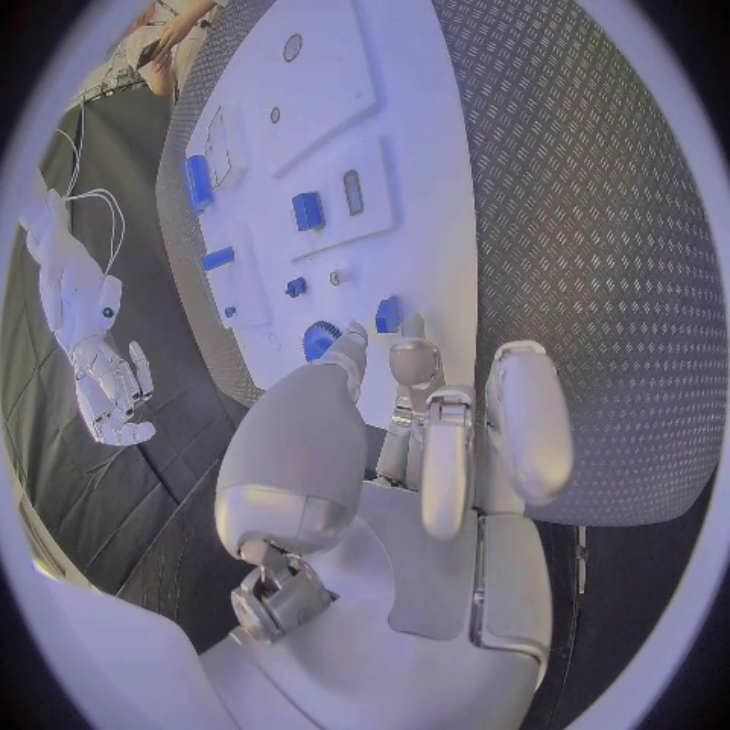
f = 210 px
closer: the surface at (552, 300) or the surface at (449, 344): The surface at (552, 300)
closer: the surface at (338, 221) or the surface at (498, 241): The surface at (498, 241)
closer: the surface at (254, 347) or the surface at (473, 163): The surface at (473, 163)
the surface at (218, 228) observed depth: 22.2 centimetres
